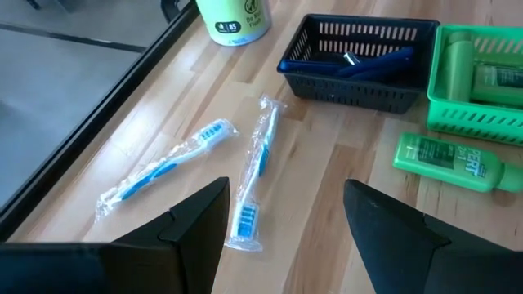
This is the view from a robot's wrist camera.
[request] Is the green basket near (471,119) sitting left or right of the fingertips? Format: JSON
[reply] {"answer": "right"}
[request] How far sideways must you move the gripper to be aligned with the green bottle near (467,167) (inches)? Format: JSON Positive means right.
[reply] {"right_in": 6.7}
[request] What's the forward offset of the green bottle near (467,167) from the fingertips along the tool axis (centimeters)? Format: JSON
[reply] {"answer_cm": 11.7}
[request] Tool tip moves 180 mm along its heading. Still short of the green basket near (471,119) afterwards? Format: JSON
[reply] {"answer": false}
